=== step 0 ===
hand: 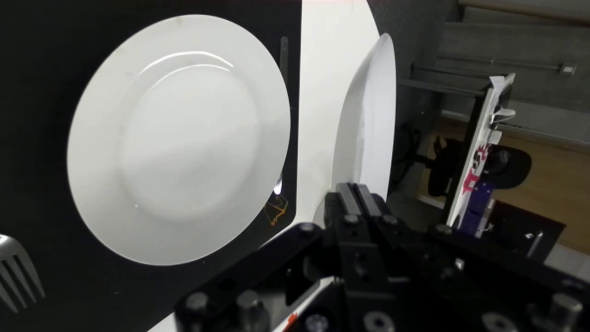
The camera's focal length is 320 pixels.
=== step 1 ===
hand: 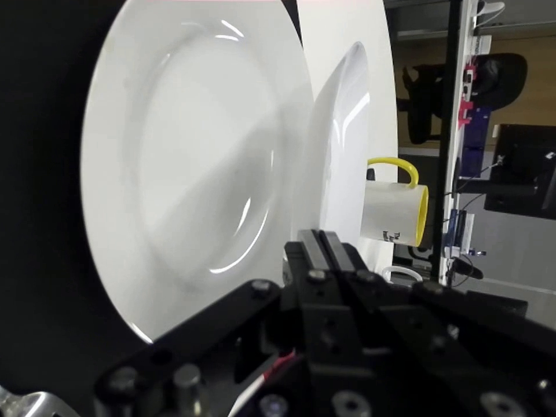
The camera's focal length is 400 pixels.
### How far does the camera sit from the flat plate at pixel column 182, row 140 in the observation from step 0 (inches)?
12.0in

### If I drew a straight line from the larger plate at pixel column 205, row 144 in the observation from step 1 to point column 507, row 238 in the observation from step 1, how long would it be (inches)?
181.9in

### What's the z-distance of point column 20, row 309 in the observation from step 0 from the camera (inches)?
9.7in

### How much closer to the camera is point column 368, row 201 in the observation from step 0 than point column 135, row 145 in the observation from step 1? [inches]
1.8in

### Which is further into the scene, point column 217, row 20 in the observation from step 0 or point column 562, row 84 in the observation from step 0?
point column 562, row 84 in the observation from step 0

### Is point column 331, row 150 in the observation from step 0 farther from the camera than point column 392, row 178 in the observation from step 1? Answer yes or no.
no

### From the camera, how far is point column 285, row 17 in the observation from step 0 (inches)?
14.4in

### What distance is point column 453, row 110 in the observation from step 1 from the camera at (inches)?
81.2in

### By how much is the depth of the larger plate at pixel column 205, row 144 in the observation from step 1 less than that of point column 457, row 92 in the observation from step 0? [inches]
68.2in

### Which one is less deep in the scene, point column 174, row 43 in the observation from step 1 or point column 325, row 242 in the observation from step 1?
point column 325, row 242 in the observation from step 1

